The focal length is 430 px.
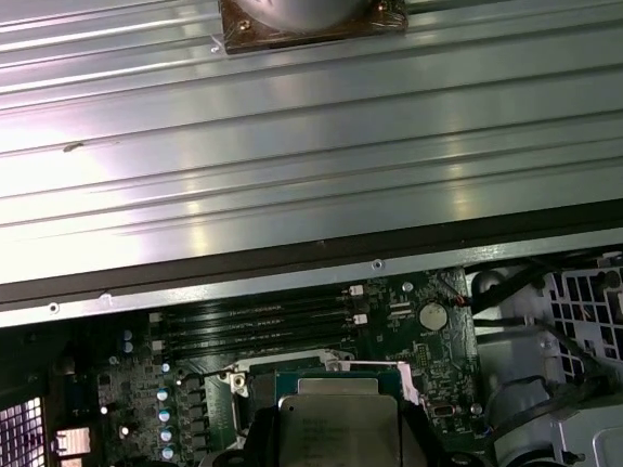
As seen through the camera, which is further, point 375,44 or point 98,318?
point 375,44

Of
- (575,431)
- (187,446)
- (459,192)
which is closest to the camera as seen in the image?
(575,431)

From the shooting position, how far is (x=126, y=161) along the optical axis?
37.4 cm

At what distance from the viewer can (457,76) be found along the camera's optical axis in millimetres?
371

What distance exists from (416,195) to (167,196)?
0.698 feet

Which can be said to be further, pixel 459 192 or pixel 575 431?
pixel 459 192

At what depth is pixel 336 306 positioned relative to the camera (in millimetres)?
319

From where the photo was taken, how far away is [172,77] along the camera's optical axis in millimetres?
381

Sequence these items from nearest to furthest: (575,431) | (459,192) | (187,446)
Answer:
(575,431) < (187,446) < (459,192)

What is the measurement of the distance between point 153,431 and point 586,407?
0.285 metres

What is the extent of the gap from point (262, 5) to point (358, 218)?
19.2 centimetres

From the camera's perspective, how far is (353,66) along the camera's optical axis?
0.376 meters

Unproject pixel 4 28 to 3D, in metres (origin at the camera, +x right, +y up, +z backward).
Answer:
(-0.281, 0.188, -0.389)

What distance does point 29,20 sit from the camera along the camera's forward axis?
1.277ft

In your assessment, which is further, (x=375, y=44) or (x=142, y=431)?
(x=375, y=44)

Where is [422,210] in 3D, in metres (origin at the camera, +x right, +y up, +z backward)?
(0.092, 0.019, -0.362)

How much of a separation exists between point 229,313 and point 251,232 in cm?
7.6

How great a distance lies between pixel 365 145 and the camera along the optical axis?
1.213 ft

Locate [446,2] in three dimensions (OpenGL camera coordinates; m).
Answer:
(0.118, 0.202, -0.378)

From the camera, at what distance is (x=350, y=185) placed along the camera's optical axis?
366mm

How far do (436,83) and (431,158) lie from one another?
65 millimetres

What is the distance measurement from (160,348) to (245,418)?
0.080 m

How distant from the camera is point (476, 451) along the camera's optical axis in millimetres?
307
